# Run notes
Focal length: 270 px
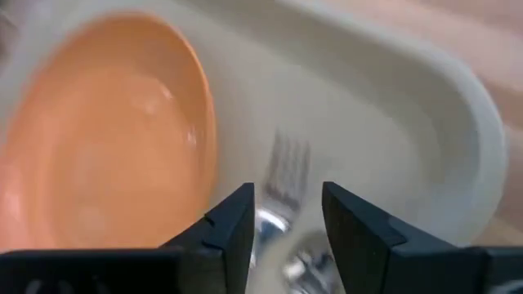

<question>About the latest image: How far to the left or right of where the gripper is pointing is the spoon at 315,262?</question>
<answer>Right 19 millimeters</answer>
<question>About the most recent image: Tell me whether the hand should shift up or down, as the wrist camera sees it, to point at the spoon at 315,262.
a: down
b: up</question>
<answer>a</answer>
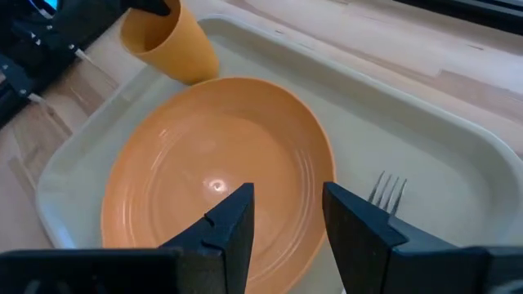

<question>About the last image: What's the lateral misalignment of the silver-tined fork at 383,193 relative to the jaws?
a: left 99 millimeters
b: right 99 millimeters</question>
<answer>b</answer>
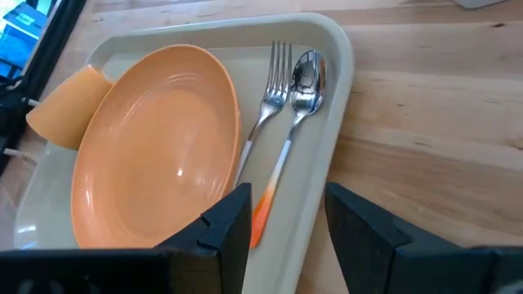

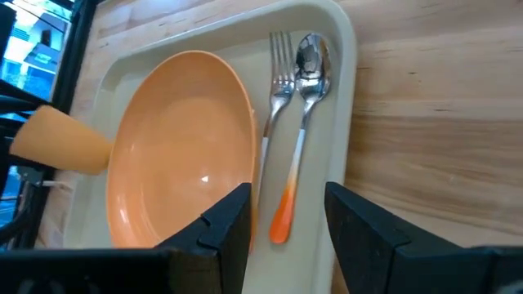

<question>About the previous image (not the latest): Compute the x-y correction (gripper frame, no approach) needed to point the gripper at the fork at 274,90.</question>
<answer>Left 3 millimeters / up 18 millimeters</answer>
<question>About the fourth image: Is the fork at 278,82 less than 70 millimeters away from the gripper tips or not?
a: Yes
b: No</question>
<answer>b</answer>
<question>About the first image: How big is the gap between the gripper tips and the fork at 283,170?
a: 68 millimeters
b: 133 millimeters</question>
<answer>a</answer>
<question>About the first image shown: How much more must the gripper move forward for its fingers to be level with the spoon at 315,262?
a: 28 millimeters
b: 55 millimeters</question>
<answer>a</answer>
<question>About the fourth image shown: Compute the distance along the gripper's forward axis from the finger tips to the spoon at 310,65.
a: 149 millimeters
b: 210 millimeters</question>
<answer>a</answer>
